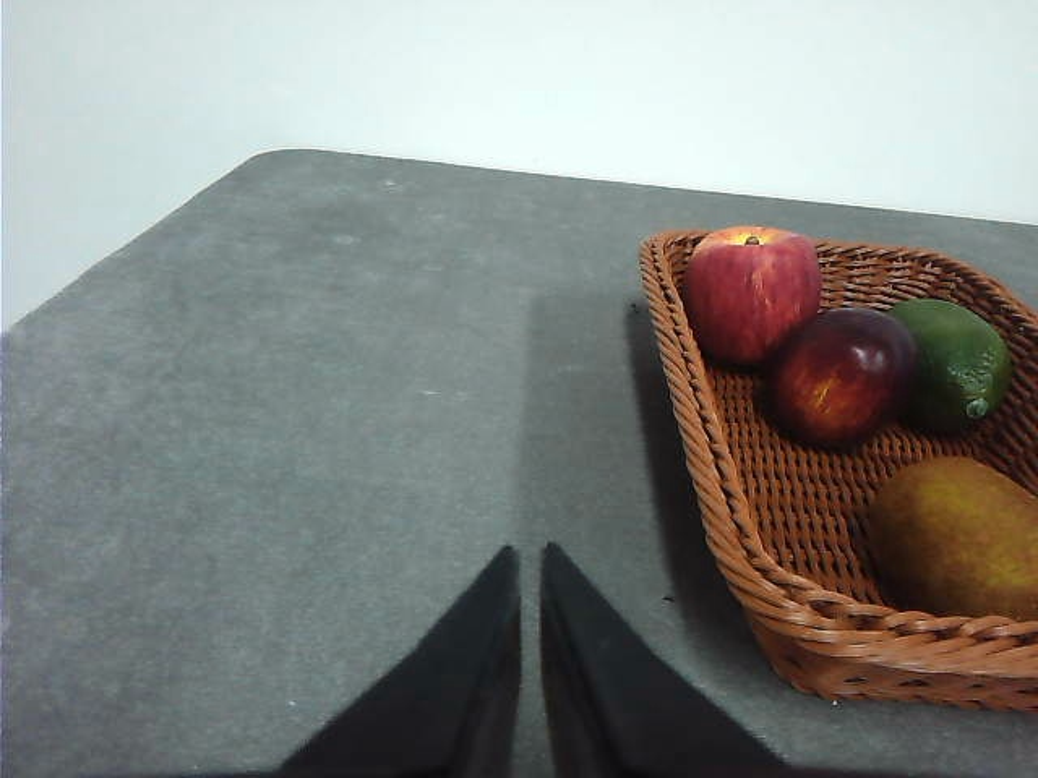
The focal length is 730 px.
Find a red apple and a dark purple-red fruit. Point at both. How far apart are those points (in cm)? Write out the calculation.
Red apple: pixel (751, 292), depth ≈ 36.3 cm
Dark purple-red fruit: pixel (839, 376), depth ≈ 31.8 cm
Gap across the image ≈ 4.9 cm
Depth gap = 36.3 − 31.8 = 4.5 cm
Total distance = √(gap across the image² + depth gap²) = √(4.9² + 4.5²) = 6.7 cm
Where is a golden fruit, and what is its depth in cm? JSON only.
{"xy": [957, 534], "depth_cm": 24.4}
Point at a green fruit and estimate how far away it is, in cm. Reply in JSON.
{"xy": [957, 363], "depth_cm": 33.7}
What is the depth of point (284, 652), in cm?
24.0
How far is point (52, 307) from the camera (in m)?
0.415
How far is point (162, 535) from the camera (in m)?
0.278
